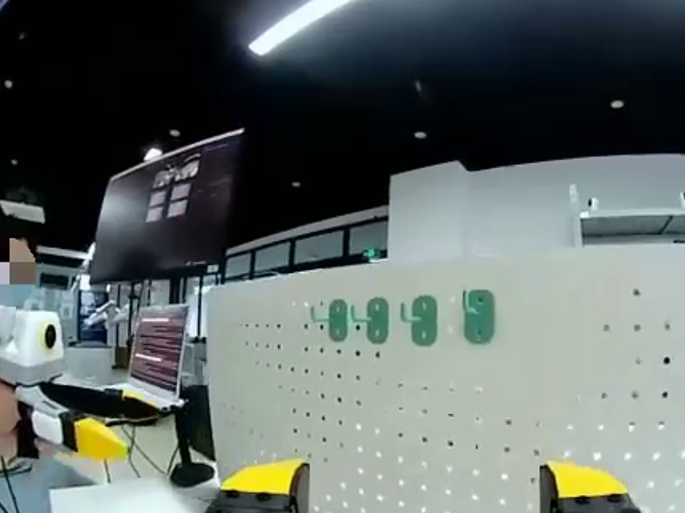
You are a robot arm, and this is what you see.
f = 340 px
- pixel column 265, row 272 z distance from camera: 522 cm
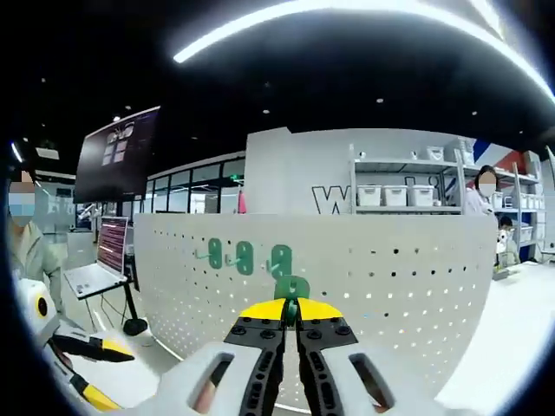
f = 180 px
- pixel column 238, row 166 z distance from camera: 379 cm
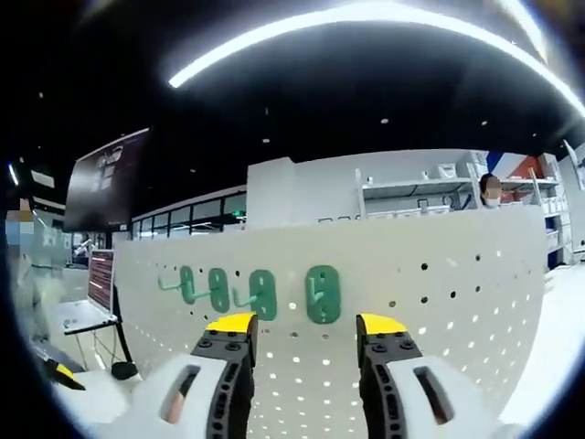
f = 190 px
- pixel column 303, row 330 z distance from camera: 14 cm
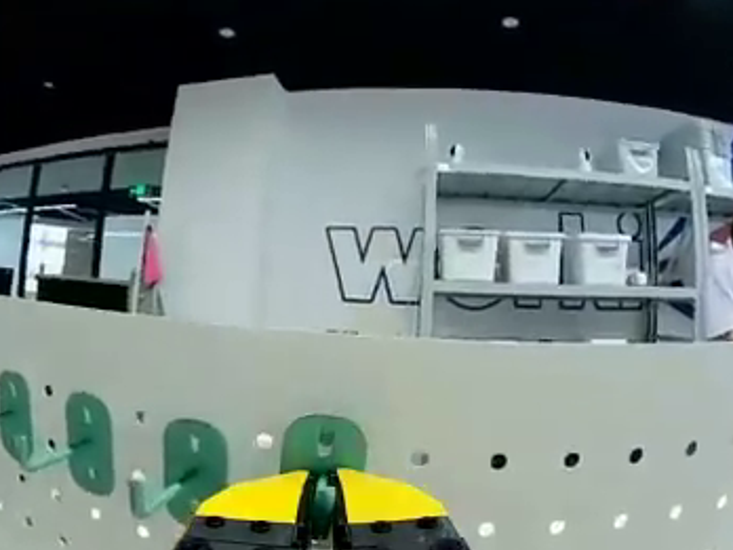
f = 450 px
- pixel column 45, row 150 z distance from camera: 342 cm
